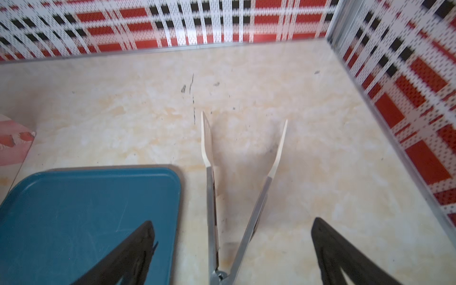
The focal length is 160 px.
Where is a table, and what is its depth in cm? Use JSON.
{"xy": [320, 123], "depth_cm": 29.8}
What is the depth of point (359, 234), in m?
0.209
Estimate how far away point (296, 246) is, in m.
0.205
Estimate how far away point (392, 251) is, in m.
0.199
